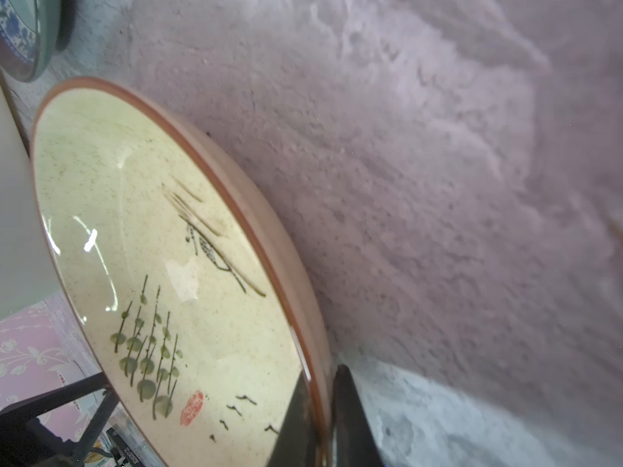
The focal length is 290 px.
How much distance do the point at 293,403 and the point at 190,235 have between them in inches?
3.16

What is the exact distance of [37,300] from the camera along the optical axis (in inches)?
11.79

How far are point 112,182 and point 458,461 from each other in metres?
0.176

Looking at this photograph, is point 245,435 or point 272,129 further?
point 245,435

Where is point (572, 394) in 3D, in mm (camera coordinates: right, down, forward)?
(61, 35, 67)

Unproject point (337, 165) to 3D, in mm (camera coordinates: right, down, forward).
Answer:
(8, -19, 83)

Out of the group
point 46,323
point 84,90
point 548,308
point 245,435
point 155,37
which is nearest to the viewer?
point 548,308

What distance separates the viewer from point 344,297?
0.326 feet

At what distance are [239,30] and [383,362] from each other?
0.361 feet

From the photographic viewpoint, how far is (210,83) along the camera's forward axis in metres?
0.103

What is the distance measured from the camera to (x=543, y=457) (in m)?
0.077

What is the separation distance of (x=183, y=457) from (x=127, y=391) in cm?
5.0

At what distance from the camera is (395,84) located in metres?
0.066

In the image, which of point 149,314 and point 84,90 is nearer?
point 84,90

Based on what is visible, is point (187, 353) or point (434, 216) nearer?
point (434, 216)

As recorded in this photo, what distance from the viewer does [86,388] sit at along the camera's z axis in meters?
0.216

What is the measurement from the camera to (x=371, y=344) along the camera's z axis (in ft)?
0.327

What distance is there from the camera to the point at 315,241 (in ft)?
0.324

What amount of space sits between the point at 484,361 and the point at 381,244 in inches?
1.54

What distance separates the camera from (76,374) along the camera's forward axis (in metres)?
0.569

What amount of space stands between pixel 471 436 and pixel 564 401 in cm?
3.0

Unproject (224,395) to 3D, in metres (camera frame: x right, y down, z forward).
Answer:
(-0.045, 0.079, 0.157)

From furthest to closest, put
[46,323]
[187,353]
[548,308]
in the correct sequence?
[46,323]
[187,353]
[548,308]
